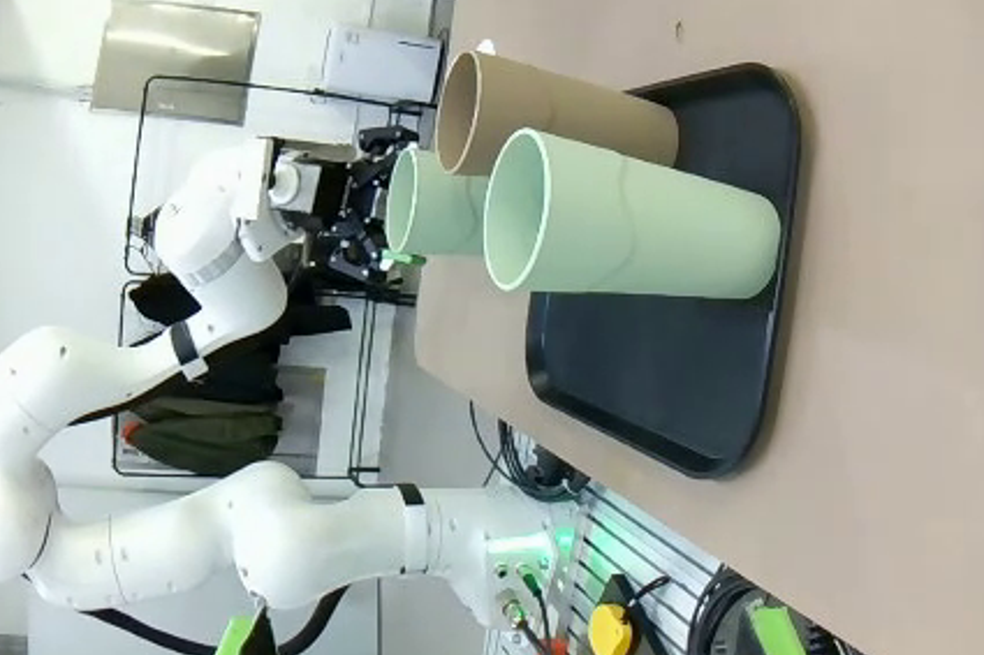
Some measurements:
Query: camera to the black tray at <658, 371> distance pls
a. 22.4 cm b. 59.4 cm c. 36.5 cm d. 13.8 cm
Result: b
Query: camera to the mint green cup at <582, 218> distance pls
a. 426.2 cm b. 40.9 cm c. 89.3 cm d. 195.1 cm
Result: b
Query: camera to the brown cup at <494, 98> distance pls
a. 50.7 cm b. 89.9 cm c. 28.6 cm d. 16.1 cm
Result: a
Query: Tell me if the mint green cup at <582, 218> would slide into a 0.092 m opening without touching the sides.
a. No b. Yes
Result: b
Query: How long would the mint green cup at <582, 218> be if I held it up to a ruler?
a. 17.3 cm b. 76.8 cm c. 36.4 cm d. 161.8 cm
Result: a
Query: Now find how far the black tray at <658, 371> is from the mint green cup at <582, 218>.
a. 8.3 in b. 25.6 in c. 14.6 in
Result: a
